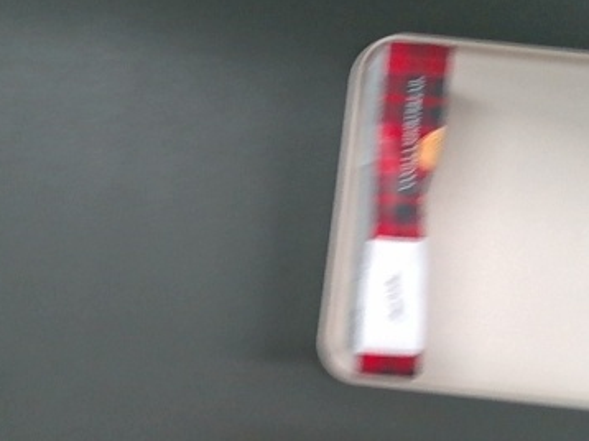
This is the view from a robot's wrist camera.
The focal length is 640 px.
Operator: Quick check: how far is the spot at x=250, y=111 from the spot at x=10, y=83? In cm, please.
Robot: Approx. 19.1 cm
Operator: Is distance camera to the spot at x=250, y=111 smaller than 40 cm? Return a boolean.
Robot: False
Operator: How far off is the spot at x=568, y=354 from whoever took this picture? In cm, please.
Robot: Approx. 52.4 cm
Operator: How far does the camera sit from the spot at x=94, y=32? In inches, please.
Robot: Approx. 19.7 in
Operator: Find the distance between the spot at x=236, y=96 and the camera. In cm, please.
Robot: Approx. 50.8 cm
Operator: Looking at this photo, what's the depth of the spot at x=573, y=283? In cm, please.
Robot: Approx. 52.3 cm
